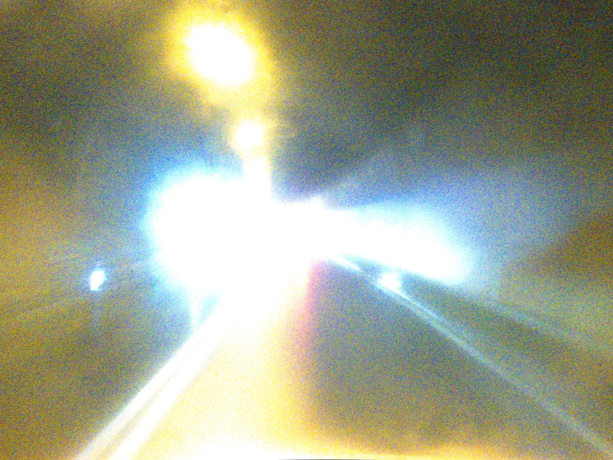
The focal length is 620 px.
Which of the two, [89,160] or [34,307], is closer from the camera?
[34,307]

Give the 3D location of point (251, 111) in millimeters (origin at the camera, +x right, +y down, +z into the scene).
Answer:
(-1688, -3438, 18924)

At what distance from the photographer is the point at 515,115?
35.2 feet

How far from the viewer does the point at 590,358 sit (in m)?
7.18

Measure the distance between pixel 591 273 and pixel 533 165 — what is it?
2.64 m

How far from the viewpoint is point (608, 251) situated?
7737 millimetres

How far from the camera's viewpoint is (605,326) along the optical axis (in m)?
7.54

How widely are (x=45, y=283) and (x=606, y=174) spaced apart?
12.6 metres

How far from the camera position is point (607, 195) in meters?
7.79

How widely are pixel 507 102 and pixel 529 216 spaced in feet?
6.31

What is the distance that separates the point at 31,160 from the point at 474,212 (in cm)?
1053

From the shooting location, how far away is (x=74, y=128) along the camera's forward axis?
1700cm

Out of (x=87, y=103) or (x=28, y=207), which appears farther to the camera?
(x=87, y=103)

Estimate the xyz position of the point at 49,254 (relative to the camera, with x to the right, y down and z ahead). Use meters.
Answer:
(-6.82, 0.61, 16.64)

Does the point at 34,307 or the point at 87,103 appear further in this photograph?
the point at 87,103

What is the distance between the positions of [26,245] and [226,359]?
30.7 feet

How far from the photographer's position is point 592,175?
8441 millimetres

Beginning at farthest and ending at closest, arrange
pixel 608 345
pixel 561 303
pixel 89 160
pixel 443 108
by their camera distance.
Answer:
pixel 89 160, pixel 443 108, pixel 561 303, pixel 608 345

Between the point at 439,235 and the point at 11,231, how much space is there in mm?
10725

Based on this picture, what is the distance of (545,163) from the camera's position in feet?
32.7

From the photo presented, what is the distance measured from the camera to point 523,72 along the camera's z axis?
32.9ft

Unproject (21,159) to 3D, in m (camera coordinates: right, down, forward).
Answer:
(-6.70, -1.57, 14.76)

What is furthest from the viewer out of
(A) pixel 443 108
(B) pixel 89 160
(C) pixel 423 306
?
(B) pixel 89 160
